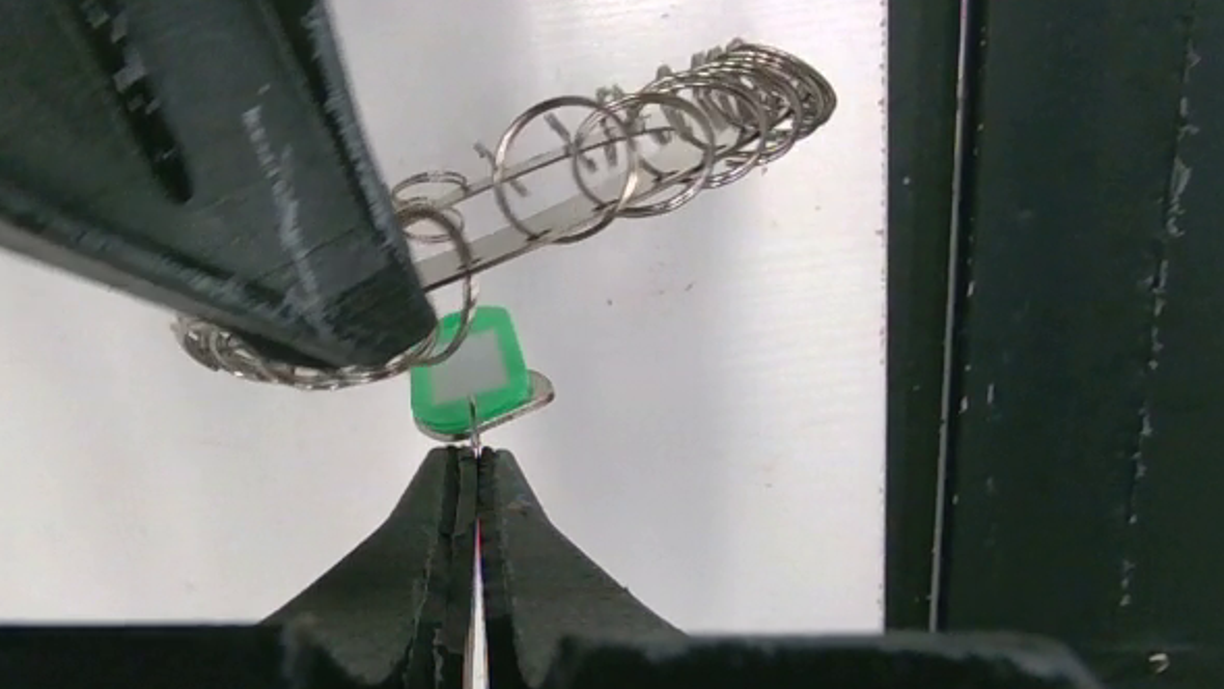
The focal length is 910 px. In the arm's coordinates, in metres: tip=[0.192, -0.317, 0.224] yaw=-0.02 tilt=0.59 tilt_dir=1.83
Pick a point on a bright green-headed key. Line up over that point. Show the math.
Bright green-headed key: pixel (480, 382)
Spot straight below the gripper: (588, 245)
Gap right in the image ≈ -0.004 m
Gap up in the image ≈ 0.009 m (measured parallel to the ground, though from here the point appears below the landing spot)
Image right, in the arm's axes = (cos(yaw), sin(yaw)) = (cos(-0.02), sin(-0.02)) = (1.000, -0.020)
Image up, in the arm's axes = (-sin(yaw), cos(yaw)) = (0.020, 1.000)
Move = gap right · image right + gap up · image up = -0.004 · (1.000, -0.020) + 0.009 · (0.020, 1.000) = (-0.004, 0.009) m
Target = tip + move = (0.192, -0.317) + (-0.004, 0.009) = (0.188, -0.308) m
Length of the move = √((-0.004)² + 0.009²) = 0.010 m
Lined up before moving (within 0.02 m)? 0.010 < 0.02, so yes
